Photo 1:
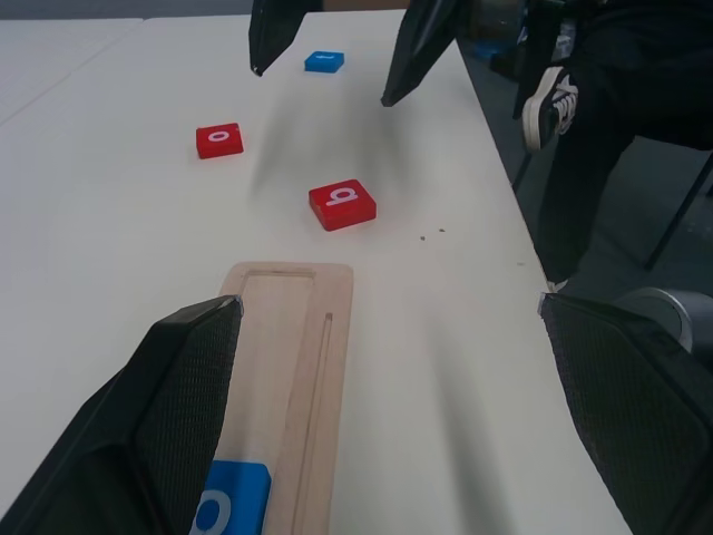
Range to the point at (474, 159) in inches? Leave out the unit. 11.3
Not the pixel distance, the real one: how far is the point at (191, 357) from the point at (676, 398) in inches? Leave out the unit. 2.9
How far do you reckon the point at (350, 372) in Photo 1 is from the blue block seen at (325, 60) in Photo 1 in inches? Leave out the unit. 13.3
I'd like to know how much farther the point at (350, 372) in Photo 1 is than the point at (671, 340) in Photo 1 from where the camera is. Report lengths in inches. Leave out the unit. 4.0
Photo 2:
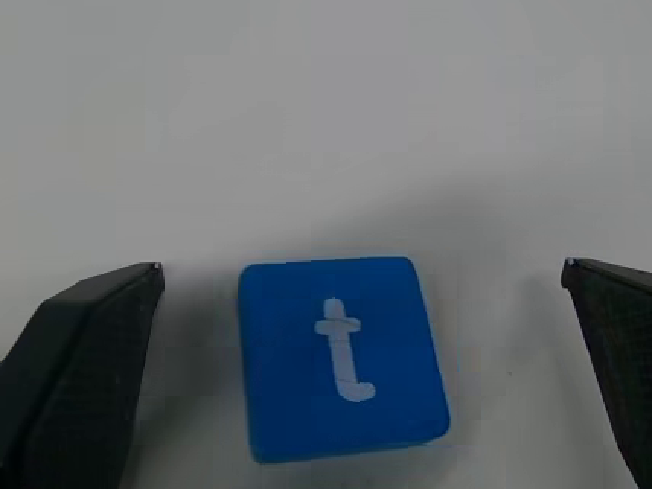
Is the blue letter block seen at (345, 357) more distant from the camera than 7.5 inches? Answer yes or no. No.
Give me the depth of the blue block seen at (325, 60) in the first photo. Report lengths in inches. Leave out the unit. 16.2
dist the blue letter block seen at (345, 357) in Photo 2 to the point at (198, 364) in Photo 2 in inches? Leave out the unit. 1.1
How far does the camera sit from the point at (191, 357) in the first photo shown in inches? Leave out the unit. 2.9
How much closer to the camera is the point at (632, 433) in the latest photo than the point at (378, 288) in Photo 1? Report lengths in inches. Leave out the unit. 4.8
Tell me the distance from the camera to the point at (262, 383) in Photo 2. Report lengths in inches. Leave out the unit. 3.8
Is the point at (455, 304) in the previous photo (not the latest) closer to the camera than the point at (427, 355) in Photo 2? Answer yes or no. No.
